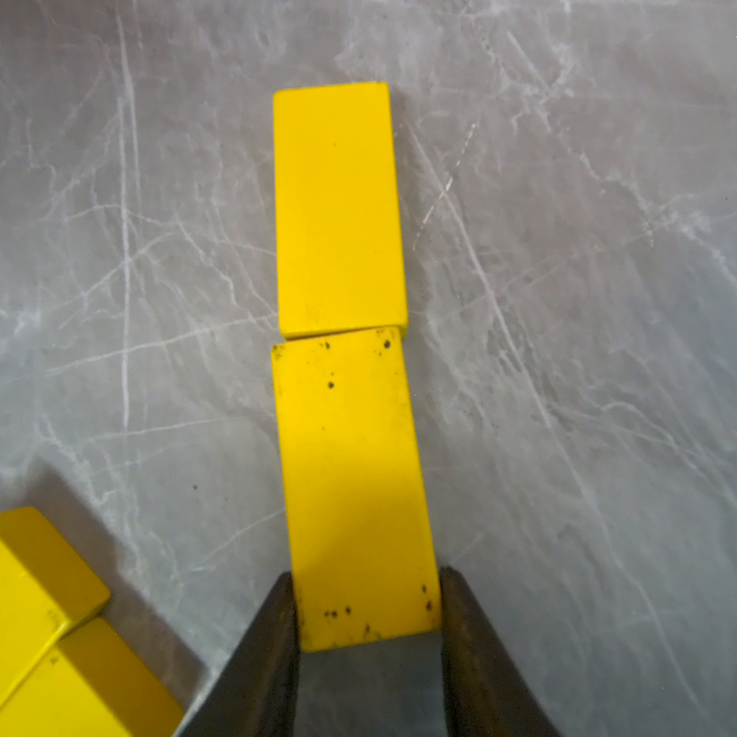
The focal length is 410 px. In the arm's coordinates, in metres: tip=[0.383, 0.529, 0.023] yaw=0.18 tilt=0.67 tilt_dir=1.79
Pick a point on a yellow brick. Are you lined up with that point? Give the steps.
Yellow brick: at (352, 486)
Where the gripper would land if lowered straight down: (374, 596)
Gap right in the image: about -0.005 m
Gap up in the image: about 0.023 m
Image right, in the arm's axes = (cos(yaw), sin(yaw)) = (cos(0.18), sin(0.18)) = (0.984, 0.179)
Image up, in the arm's axes = (-sin(yaw), cos(yaw)) = (-0.179, 0.984)
Move = gap right * image right + gap up * image up = -0.005 * (0.984, 0.179) + 0.023 * (-0.179, 0.984) = (-0.009, 0.022) m
New position = tip + move = (0.383, 0.529) + (-0.009, 0.022) = (0.374, 0.551) m
Distance to move = sqrt((-0.009)^2 + 0.022^2) = 0.024 m
Lined up (within 0.02 m)? 0.024 >= 0.02, so no
